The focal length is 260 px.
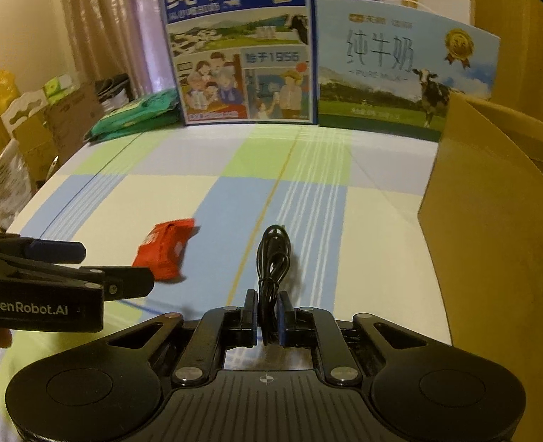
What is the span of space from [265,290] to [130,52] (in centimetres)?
154.0

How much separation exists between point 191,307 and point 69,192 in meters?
0.303

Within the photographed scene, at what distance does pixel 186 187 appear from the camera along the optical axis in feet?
0.960

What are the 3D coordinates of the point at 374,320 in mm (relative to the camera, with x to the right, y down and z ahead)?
(36, 34, 82)

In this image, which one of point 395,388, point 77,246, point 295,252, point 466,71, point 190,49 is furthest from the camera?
point 190,49

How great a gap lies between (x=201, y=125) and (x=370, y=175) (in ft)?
0.936

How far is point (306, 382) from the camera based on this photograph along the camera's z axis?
53mm

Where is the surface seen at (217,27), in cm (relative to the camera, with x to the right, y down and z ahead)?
(-7.4, -27.4, 29.5)

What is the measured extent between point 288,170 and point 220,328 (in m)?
0.243

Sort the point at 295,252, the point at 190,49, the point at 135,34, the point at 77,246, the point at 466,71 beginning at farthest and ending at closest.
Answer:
the point at 135,34, the point at 190,49, the point at 466,71, the point at 295,252, the point at 77,246

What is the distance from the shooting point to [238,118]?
39.9 centimetres

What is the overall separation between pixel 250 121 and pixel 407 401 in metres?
0.412

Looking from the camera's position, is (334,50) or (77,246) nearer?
(77,246)

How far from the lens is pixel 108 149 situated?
0.399 meters

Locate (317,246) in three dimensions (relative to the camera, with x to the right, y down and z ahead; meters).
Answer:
(0.039, 0.021, 0.219)

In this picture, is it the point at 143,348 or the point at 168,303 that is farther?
the point at 168,303

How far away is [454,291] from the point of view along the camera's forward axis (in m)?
0.151

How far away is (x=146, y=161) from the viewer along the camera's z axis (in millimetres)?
351

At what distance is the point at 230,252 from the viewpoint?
0.222 m

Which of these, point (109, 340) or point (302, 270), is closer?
point (109, 340)

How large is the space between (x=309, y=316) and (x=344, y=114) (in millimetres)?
336

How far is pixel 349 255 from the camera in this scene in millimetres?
210

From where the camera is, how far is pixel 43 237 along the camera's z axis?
253 millimetres
